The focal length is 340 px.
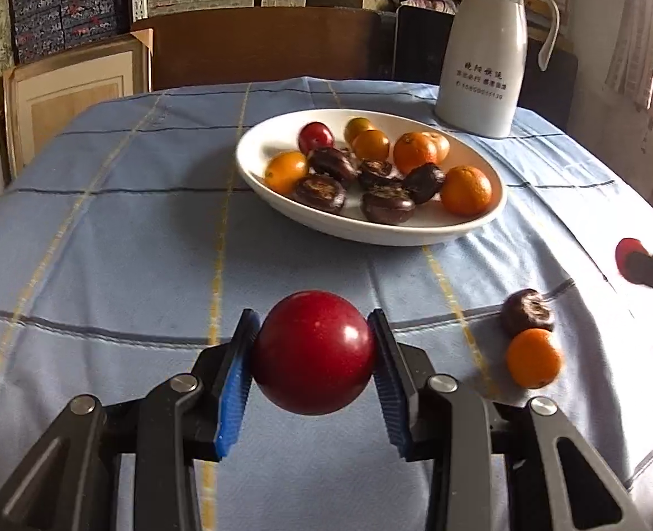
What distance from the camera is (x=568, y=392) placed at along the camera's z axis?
172 mm

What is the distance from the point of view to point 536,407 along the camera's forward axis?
6.8cm

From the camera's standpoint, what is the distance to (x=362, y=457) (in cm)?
14.8

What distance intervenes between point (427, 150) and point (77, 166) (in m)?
0.394

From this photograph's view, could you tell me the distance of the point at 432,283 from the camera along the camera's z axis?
24.0 cm

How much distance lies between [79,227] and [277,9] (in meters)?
1.071

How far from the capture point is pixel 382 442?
15.5 cm

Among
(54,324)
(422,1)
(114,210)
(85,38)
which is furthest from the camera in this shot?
(422,1)

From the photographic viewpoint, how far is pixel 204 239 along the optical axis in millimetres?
253

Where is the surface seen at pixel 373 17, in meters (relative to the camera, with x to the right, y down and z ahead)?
(0.182, -0.880, 0.987)

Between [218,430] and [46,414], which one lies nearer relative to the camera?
[218,430]

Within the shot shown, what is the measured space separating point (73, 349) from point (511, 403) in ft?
0.870

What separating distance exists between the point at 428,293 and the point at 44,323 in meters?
0.268

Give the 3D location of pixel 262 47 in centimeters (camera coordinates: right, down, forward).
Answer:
(-21.4, -74.1, 99.1)

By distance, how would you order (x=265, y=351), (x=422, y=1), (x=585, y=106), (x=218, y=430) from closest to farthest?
1. (x=218, y=430)
2. (x=265, y=351)
3. (x=422, y=1)
4. (x=585, y=106)

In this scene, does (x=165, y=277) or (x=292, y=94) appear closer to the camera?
(x=165, y=277)

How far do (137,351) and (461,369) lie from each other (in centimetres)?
19.1

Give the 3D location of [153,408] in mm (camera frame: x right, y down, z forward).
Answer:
(-39, 34, 67)

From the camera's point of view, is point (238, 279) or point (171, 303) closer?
point (171, 303)

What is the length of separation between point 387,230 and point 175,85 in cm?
113.1

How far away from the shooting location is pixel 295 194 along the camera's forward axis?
0.259 m

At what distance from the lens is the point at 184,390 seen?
0.075m

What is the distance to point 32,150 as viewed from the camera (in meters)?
0.877
